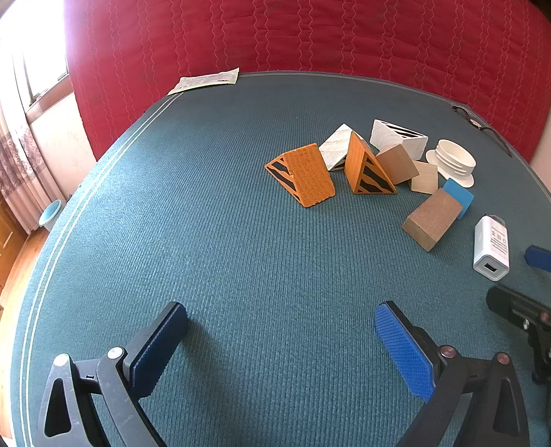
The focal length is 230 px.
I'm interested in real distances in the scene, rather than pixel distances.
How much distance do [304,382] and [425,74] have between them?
674 mm

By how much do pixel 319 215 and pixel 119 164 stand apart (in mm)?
234

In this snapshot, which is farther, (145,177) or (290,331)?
(145,177)

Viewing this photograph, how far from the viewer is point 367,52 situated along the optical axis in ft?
1.31

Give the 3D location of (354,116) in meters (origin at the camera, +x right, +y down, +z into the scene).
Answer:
(0.102, -0.143, 0.267)

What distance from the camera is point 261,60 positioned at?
0.44 m

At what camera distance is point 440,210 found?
5.37 inches

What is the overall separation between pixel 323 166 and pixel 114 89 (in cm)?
69.2

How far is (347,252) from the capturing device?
0.440 ft

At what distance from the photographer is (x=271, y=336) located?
0.10 meters

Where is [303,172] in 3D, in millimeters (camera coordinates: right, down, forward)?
(19, -36, 156)

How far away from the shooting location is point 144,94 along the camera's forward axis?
0.49 meters

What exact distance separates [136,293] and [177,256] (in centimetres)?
3.7

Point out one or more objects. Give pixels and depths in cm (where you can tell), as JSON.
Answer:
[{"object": "floor", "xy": [21, 257]}, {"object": "teal-clothed tabletop", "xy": [213, 206], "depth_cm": 16.3}, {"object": "bright window", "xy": [40, 62]}, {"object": "red quilted bedspread", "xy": [318, 24]}]

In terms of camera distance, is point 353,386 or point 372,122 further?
point 372,122

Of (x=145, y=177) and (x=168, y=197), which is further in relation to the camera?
(x=145, y=177)

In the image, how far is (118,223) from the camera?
0.16 meters

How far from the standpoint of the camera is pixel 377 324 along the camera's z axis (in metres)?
0.10
